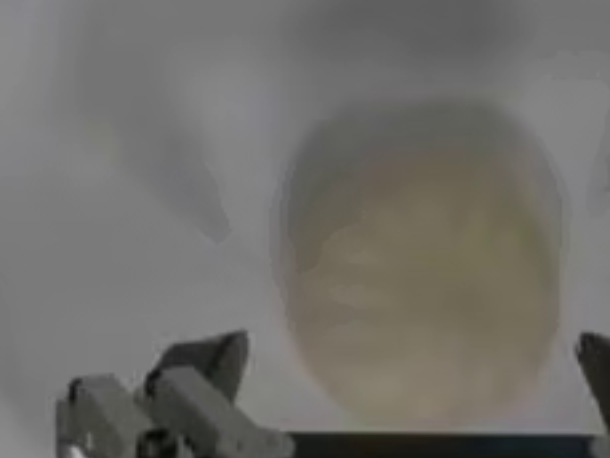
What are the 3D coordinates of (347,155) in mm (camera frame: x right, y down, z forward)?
(14, -23, 271)

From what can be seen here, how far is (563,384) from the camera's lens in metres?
0.288

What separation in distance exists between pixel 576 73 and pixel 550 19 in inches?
0.76

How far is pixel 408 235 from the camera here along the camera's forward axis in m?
0.272

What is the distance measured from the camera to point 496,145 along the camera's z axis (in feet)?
0.895

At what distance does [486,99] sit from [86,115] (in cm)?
12.3

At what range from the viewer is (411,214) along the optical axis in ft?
0.891

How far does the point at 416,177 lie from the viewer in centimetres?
27.1

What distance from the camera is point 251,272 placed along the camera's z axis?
0.913 feet

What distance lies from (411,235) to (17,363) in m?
0.127

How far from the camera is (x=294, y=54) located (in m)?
0.266

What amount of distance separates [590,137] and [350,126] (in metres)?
0.078

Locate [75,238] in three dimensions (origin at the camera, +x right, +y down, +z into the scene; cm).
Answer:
(-6.9, 0.2, 27.4)

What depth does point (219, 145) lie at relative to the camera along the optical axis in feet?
0.885

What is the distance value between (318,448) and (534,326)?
135 millimetres

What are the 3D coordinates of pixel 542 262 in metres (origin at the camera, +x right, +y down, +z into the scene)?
(0.077, 0.011, 0.278)

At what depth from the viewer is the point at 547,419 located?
0.293m
